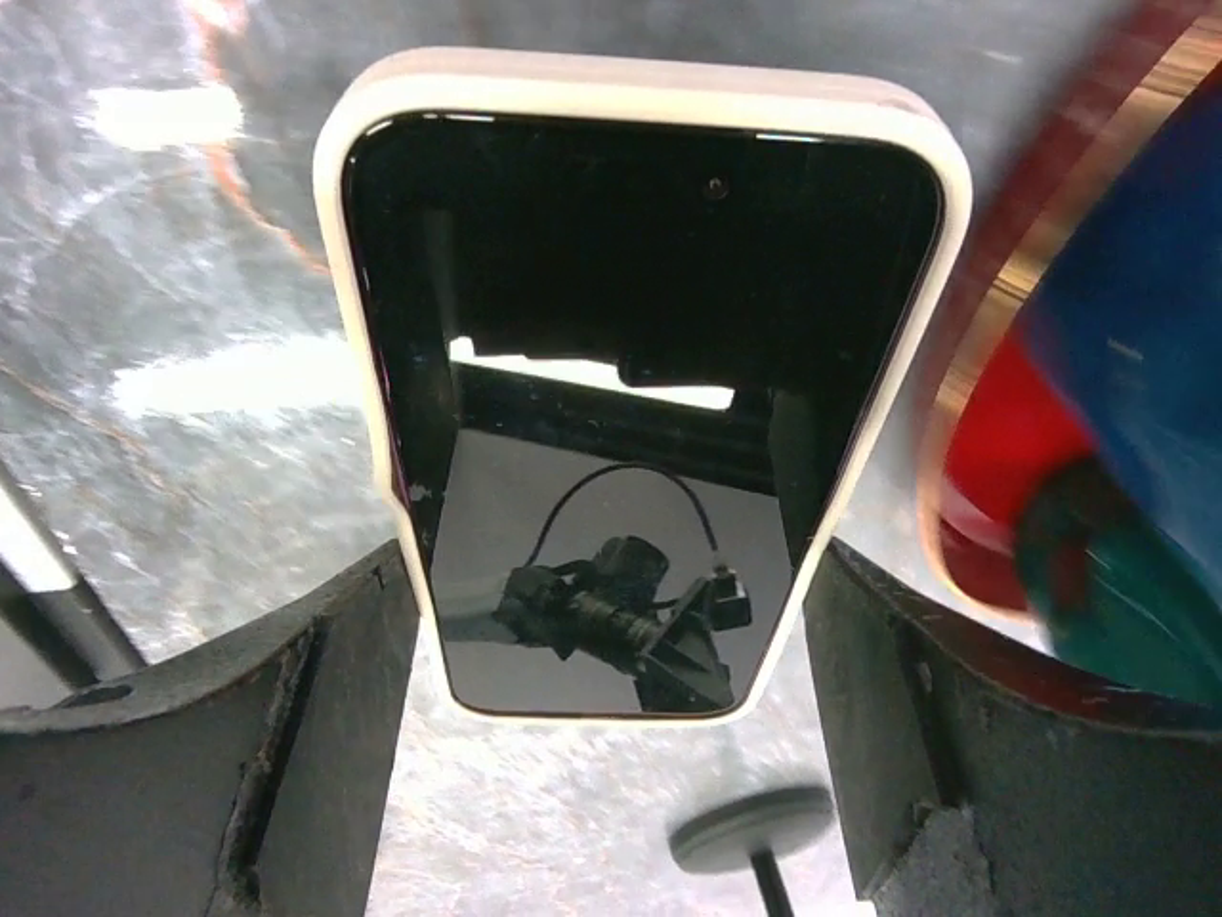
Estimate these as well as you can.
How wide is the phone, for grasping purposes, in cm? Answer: approximately 7.4 cm
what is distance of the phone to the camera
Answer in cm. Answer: approximately 9.2 cm
